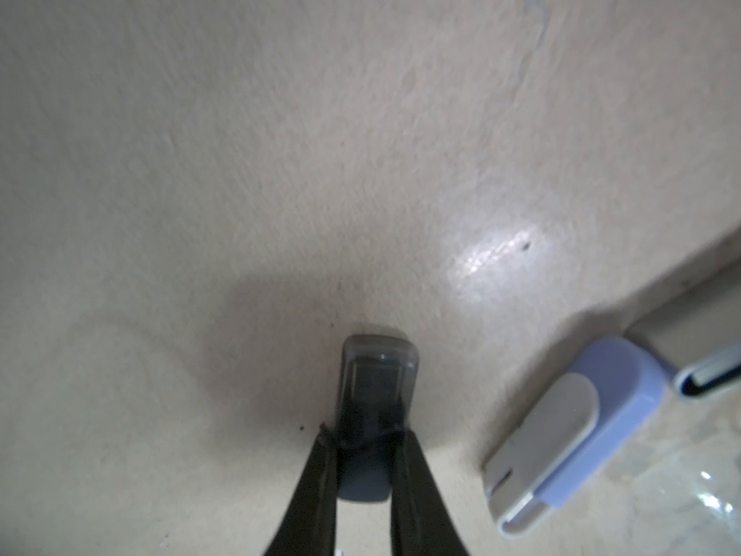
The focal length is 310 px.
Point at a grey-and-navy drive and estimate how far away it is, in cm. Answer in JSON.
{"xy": [726, 331], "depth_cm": 6.9}
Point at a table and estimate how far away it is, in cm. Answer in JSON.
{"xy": [226, 144], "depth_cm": 5.9}
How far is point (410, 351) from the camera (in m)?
0.075
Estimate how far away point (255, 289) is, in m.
0.070
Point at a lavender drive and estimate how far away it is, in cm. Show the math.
Pixel: (572, 433)
Edges: (491, 513), (646, 351)
Span in pixels = sqrt((646 - 491)**2 + (513 - 351)**2) = 224 px
True span ~ 5.8 cm
Depth = focal length * true span / span in pixels = 310 * 5.8 / 224 = 8.0 cm
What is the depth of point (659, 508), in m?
0.098
